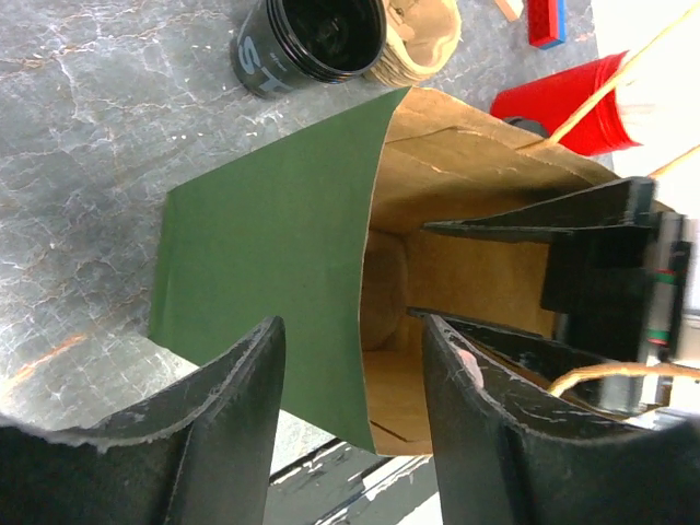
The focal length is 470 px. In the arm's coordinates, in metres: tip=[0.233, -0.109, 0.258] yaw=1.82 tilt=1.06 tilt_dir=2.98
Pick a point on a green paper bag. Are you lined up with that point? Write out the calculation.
Green paper bag: pixel (293, 237)
Spot straight below the gripper: (346, 322)
Offset right in the picture ≈ -0.002 m
Offset up in the picture ≈ 0.030 m
Picture right, in the arm's axes = (cos(yaw), sin(yaw)) = (cos(1.82), sin(1.82)) = (-0.247, 0.969)
Picture up, in the arm's axes = (-sin(yaw), cos(yaw)) = (-0.969, -0.247)
Move = offset right × picture right + offset up × picture up = -0.002 × (-0.247, 0.969) + 0.030 × (-0.969, -0.247) = (-0.029, -0.009) m
New position = tip + move = (0.233, -0.109) + (-0.029, -0.009) = (0.204, -0.118) m
Length of the move = √((-0.029)² + (-0.009)²) = 0.030 m
Lined up (within 0.02 m)? 0.030 ≥ 0.02, so no
